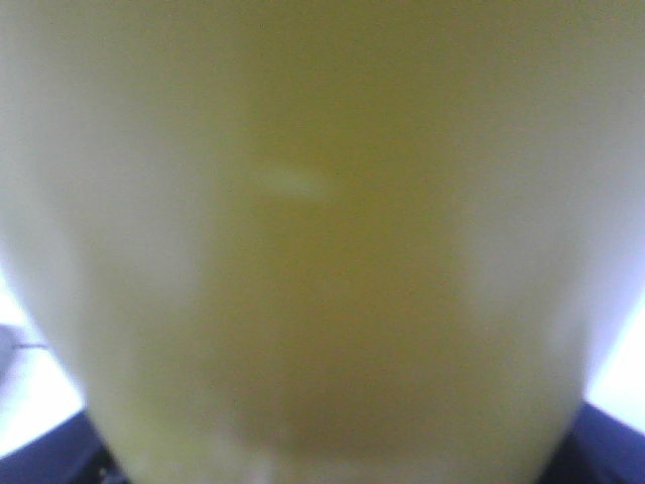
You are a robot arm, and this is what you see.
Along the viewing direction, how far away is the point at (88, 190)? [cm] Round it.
5 centimetres

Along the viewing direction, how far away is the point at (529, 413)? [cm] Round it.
7 centimetres

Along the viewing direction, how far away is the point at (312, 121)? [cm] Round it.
5 centimetres

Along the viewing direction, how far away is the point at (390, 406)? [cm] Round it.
6 centimetres

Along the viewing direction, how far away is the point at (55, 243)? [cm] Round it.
6 centimetres

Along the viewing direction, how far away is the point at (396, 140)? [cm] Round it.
5 centimetres

